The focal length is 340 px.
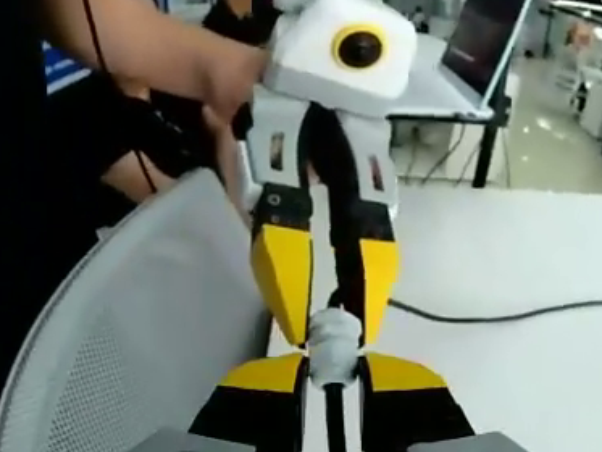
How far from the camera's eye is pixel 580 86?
283.7cm

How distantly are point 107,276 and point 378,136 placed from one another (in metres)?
0.22

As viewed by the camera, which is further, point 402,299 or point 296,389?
point 402,299

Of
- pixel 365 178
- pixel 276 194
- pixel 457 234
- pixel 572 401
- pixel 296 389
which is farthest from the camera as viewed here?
pixel 457 234

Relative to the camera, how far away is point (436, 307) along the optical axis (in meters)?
0.37

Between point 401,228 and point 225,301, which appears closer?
point 225,301

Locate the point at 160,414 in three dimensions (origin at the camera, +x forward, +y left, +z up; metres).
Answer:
(0.238, 0.118, -0.160)

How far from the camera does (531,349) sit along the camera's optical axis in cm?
30.6

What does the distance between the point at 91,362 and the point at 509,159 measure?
2.94 meters

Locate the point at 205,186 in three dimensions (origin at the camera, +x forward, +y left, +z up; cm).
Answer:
(33.8, 9.7, 3.9)

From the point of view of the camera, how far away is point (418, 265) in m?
0.43

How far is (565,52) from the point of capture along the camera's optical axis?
360.3cm

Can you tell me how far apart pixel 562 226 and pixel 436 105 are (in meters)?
0.32

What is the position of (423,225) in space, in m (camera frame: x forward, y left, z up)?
(0.499, -0.187, -0.001)

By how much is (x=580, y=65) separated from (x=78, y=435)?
5.10 m

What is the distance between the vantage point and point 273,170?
15.7cm

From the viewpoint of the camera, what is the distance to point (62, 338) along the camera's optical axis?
18.2 cm

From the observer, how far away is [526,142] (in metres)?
2.65

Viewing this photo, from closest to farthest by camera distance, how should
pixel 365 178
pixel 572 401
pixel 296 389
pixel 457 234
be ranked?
pixel 296 389 < pixel 365 178 < pixel 572 401 < pixel 457 234

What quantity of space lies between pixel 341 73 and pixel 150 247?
0.21 metres

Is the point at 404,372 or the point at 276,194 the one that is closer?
the point at 404,372

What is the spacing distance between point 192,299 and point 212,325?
0.112ft

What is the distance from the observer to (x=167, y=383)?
0.26 m
